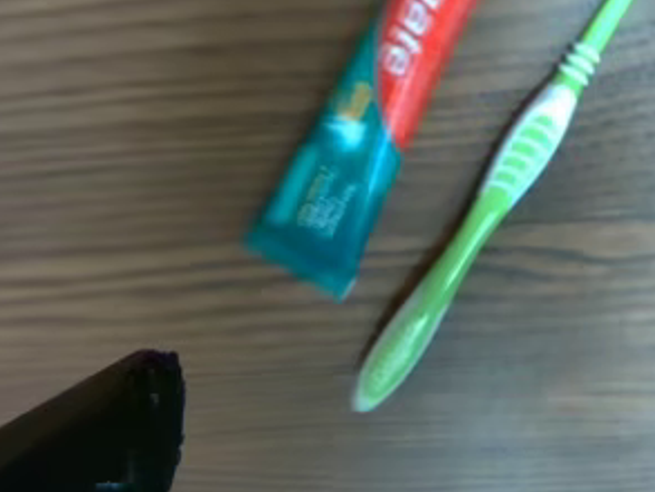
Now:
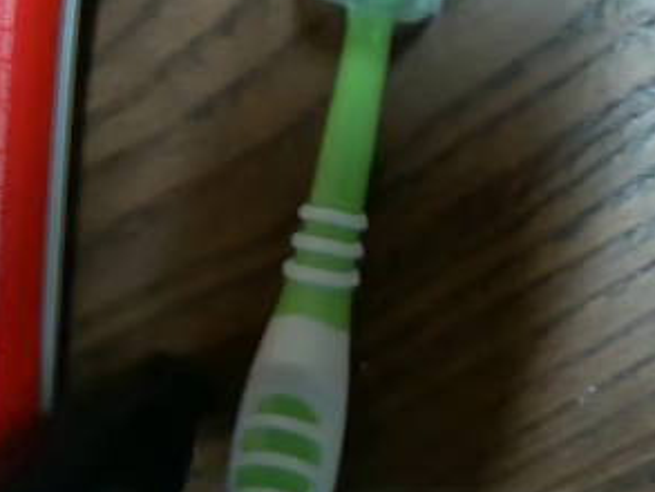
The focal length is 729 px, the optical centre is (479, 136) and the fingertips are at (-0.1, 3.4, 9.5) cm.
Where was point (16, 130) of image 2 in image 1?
out of view
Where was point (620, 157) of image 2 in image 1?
out of view
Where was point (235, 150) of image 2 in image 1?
[548, 6]
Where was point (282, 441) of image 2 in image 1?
[538, 135]
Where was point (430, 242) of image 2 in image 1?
[619, 78]
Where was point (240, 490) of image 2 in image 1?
[510, 151]
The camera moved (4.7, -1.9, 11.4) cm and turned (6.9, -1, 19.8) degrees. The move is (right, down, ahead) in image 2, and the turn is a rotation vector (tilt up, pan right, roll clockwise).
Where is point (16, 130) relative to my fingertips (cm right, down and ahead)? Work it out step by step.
Same point in image 1: out of view, so can't triangulate
Estimated depth ≈ 8.1 cm
Right of the camera = (x - centre x) * depth / focal length = (16 - 479) * 8.1 / 729 = -5.1 cm
Down from the camera = (y - centre y) * depth / focal length = (130 - 136) * 8.1 / 729 = -0.1 cm
Offset = (right, down, depth) - fingertips = (-5.1, -0.1, 8.1) - (-0.1, 3.4, 9.5) = (-5.0, -3.5, -1.4) cm
Would the fingertips close on that exact spot? no
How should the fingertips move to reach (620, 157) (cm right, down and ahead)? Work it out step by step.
Same point in image 1: out of view, so can't triangulate
Estimated depth ≈ 9.6 cm
Right of the camera = (x - centre x) * depth / focal length = (620 - 479) * 9.6 / 729 = 1.9 cm
Down from the camera = (y - centre y) * depth / focal length = (157 - 136) * 9.6 / 729 = 0.3 cm
Offset = (right, down, depth) - fingertips = (1.9, 0.3, 9.6) - (-0.1, 3.4, 9.5) = (2.0, -3.1, 0.1) cm
Would the fingertips close on that exact spot? no
